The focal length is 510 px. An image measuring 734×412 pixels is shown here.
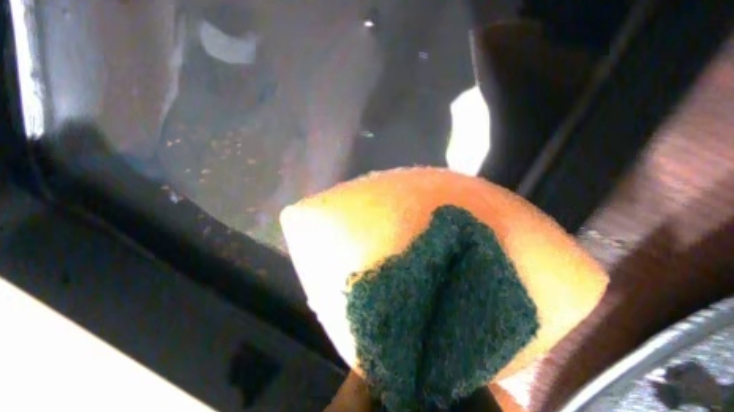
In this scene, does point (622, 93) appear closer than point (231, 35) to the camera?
Yes

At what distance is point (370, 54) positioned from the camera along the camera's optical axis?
0.430ft

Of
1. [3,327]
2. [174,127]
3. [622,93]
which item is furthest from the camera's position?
[3,327]

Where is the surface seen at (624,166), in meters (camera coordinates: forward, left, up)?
(0.118, -0.062, 0.009)

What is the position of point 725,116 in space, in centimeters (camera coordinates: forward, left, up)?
(10.2, -7.7, 1.9)

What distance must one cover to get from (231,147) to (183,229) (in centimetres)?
5.2

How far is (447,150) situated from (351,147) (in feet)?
0.096

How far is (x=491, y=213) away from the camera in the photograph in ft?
0.255

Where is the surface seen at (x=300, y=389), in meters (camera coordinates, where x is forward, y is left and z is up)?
(0.192, 0.024, -0.067)

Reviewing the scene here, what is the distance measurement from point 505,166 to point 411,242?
6.5 centimetres

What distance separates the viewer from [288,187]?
6.65 inches

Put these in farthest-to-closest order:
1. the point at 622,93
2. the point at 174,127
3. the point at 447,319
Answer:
the point at 174,127, the point at 622,93, the point at 447,319

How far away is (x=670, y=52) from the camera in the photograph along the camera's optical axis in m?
0.101

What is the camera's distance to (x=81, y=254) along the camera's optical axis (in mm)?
204

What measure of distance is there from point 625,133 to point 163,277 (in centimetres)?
17.2

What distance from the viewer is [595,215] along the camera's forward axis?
128 millimetres

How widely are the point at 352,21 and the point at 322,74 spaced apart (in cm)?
1.8

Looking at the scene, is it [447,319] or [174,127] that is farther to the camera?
[174,127]

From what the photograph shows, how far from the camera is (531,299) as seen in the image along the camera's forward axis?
7.3 centimetres

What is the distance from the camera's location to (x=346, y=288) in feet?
0.247

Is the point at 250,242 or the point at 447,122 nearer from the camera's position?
the point at 447,122

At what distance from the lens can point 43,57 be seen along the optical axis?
186mm
